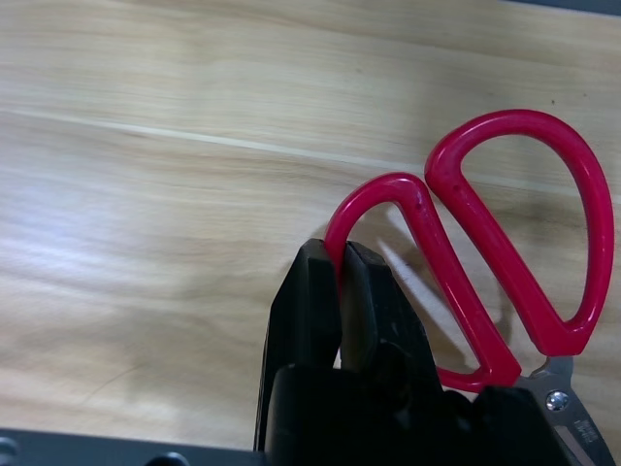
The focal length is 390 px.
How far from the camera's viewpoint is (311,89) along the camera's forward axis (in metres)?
0.179

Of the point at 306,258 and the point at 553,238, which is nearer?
the point at 306,258

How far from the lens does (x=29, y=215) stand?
170 millimetres

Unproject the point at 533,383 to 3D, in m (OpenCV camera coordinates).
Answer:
(0.073, 0.049, 0.124)

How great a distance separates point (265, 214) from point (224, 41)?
8.9 centimetres

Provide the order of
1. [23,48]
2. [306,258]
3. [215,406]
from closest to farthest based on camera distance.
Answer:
[306,258] < [215,406] < [23,48]

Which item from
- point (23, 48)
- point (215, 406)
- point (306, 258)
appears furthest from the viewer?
point (23, 48)

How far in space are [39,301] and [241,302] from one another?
86 millimetres

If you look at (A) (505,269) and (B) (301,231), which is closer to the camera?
(A) (505,269)

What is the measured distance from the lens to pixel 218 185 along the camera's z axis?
171 millimetres

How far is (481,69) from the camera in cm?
17.9

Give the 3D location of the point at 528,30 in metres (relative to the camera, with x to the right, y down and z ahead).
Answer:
(0.105, -0.097, 0.182)

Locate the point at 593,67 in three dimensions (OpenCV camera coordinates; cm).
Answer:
(13.3, -7.8, 17.7)

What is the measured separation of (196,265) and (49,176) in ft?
0.266

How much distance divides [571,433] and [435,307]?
0.059 metres

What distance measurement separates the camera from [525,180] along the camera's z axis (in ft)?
0.553

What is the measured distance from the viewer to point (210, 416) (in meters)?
0.153

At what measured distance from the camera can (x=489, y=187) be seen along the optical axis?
16.8 centimetres

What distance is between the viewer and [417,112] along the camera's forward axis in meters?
0.176

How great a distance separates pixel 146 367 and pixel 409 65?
17.8cm

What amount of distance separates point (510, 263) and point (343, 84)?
0.362 feet

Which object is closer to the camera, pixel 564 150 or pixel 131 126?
pixel 564 150

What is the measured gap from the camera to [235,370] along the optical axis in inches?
6.14
